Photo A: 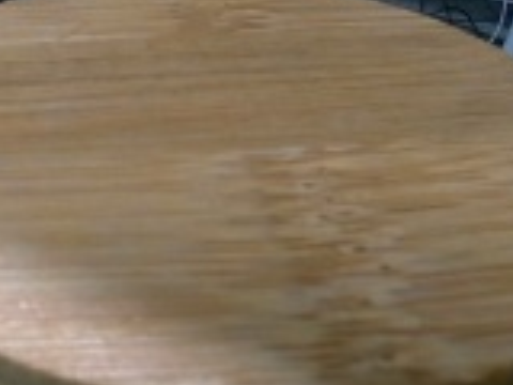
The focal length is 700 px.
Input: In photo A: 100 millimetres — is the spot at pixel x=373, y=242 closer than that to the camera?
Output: yes
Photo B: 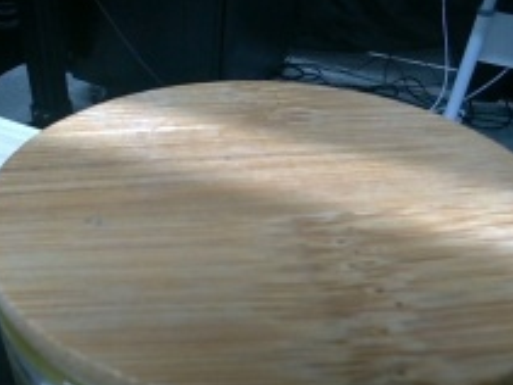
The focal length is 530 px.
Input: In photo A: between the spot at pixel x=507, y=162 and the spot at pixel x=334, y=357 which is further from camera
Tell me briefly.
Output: That would be the spot at pixel x=507, y=162.
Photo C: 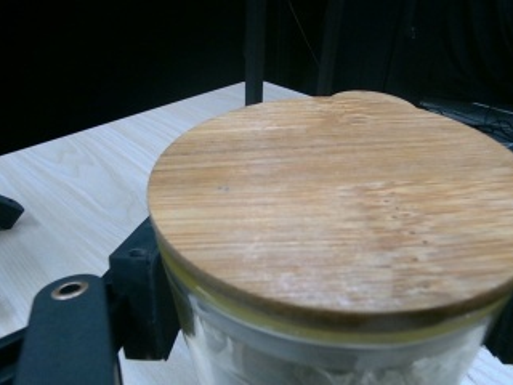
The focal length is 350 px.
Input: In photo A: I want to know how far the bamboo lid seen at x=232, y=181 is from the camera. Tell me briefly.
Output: Estimated at 64 millimetres.
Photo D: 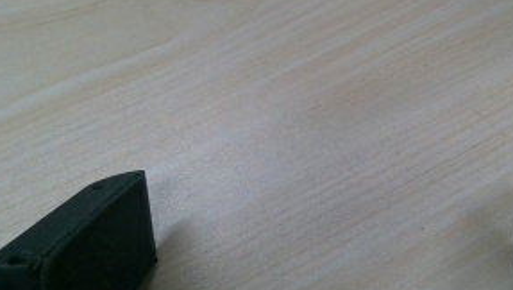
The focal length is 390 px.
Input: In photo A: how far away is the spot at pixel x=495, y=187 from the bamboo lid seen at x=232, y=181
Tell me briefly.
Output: About 24 millimetres, straight-line.
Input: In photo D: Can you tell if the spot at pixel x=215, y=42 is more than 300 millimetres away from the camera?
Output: no
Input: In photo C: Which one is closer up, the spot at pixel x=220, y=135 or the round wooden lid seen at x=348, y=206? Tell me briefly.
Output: The round wooden lid seen at x=348, y=206, I think.
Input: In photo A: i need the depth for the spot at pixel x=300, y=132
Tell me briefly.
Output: That's 72 millimetres.
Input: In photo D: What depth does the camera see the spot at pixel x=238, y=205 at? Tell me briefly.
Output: I'd estimate 104 millimetres.
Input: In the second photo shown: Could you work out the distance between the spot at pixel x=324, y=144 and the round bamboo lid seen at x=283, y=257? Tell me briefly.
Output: Estimated: 27 millimetres.
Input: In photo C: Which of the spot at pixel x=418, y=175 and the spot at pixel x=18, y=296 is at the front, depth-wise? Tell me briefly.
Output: It's the spot at pixel x=418, y=175.
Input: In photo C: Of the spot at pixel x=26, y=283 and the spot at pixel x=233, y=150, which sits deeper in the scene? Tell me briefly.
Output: It would be the spot at pixel x=26, y=283.
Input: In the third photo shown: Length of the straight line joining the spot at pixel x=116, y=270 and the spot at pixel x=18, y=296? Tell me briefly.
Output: Roughly 220 millimetres.
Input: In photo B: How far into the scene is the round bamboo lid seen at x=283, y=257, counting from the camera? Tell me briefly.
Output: I'd estimate 62 millimetres.
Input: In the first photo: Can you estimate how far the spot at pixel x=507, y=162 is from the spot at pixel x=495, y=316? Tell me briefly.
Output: Straight line: 21 millimetres.
